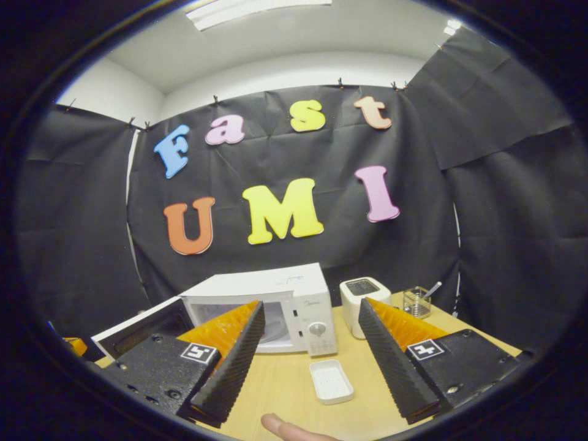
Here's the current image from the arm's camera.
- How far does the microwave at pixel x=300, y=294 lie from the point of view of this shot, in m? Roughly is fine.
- 0.40 meters.
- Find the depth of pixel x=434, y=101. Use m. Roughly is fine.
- 0.68 meters.
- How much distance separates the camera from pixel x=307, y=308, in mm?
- 393 millimeters.
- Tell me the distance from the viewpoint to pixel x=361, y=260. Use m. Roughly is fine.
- 0.86 meters.
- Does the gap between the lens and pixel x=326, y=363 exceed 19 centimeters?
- Yes.
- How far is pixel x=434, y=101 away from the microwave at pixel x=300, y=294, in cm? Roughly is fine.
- 124 centimeters.
